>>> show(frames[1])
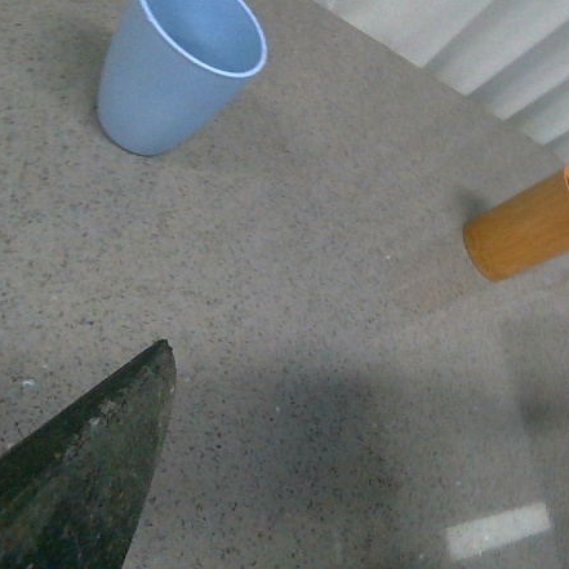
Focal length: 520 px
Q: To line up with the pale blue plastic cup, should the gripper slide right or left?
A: Left
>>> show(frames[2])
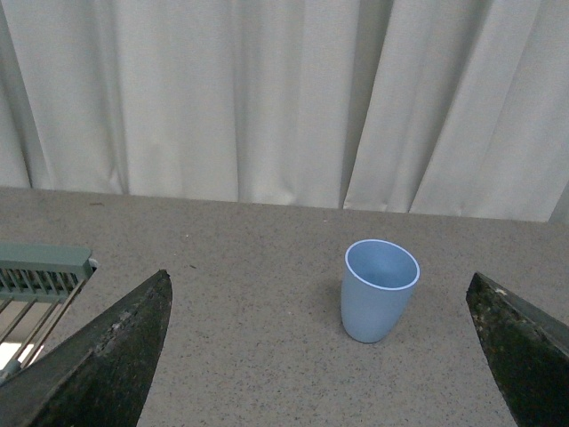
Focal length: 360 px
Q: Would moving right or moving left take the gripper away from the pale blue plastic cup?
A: Left
